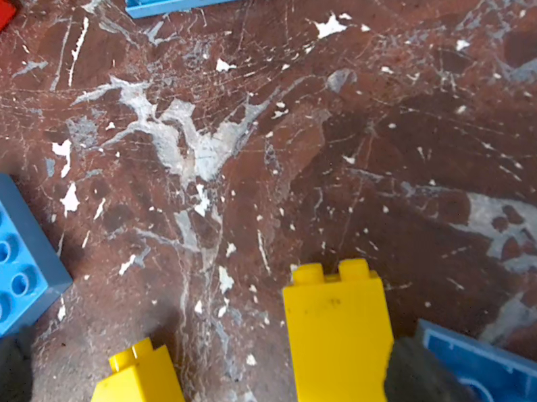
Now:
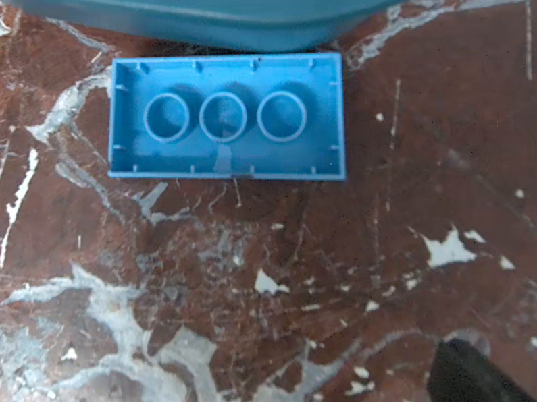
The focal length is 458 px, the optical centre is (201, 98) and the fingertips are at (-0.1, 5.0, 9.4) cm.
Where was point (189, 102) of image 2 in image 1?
out of view
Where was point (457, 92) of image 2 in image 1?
out of view
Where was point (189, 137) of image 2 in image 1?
out of view
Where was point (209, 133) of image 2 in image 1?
out of view
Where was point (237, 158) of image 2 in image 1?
out of view
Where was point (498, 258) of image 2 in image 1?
[360, 26]
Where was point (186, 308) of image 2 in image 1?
[177, 88]
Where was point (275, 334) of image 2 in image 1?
[229, 92]
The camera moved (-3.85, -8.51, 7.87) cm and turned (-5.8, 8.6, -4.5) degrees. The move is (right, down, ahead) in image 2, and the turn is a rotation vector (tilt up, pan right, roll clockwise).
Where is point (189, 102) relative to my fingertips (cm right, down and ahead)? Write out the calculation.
In image 1: out of view, so can't triangulate
Depth ~ 13.3 cm
Right of the camera = (x - centre x) * depth / focal length = (189 - 201) * 13.3 / 458 = -0.3 cm
Down from the camera = (y - centre y) * depth / focal length = (102 - 98) * 13.3 / 458 = 0.1 cm
From the fingertips = (right, down, depth) - fingertips = (-0.3, 0.1, 13.3) - (-0.1, 5.0, 9.4) = (-0.2, -4.9, 3.9) cm
Is that point where the fingertips would close? no
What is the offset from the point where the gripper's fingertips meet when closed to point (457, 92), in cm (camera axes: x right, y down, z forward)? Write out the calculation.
In image 1: out of view, so can't triangulate
Depth ~ 13.0 cm
Right of the camera = (x - centre x) * depth / focal length = (457 - 201) * 13.0 / 458 = 7.3 cm
Down from the camera = (y - centre y) * depth / focal length = (92 - 98) * 13.0 / 458 = -0.2 cm
From the fingertips = (right, down, depth) - fingertips = (7.3, -0.2, 13.0) - (-0.1, 5.0, 9.4) = (7.4, -5.2, 3.6) cm
Is that point where the fingertips would close? no
